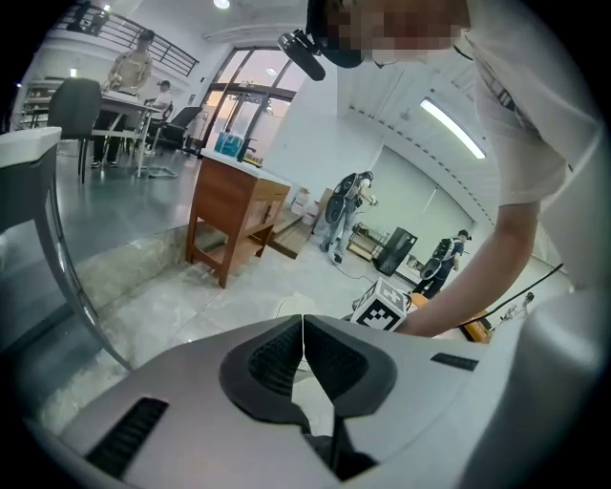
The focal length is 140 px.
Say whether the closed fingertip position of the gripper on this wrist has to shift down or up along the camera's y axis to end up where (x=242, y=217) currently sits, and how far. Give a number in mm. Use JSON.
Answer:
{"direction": "up", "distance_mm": 203}

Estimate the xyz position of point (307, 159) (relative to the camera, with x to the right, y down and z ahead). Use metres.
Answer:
(0.127, -2.019, 3.071)

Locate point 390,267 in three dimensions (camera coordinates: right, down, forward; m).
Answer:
(1.999, 0.486, 2.952)

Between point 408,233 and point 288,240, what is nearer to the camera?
point 288,240

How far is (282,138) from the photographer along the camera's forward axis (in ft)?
9.830

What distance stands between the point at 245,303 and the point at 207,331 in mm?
318

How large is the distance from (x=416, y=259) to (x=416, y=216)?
46.94 inches

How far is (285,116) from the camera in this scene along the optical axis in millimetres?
2799

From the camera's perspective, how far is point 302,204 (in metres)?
3.049

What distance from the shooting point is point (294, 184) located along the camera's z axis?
3.276 m

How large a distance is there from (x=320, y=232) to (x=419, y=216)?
2.670 m

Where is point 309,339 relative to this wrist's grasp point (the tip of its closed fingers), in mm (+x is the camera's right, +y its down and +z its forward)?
(-2, 16, -13)

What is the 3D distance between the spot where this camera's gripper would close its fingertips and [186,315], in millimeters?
881

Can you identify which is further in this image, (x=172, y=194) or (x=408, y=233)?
(x=408, y=233)

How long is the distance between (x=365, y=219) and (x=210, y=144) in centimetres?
517.2

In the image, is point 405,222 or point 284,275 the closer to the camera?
point 284,275

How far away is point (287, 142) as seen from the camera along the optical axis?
300.9 cm

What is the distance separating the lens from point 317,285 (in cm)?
149.1

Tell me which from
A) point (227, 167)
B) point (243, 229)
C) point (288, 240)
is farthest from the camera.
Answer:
point (288, 240)

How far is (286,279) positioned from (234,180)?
3.184ft

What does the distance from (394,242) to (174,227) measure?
3.577 metres

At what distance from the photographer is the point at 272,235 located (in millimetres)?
1676

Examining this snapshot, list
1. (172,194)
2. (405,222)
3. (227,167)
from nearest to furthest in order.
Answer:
(227,167) → (172,194) → (405,222)

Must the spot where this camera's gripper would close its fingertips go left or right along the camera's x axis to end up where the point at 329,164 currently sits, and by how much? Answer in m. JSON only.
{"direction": "right", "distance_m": 0.622}

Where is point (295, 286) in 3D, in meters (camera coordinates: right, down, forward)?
(-0.065, 0.369, 1.312)

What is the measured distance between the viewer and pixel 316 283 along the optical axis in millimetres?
1514

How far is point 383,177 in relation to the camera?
2.967 m
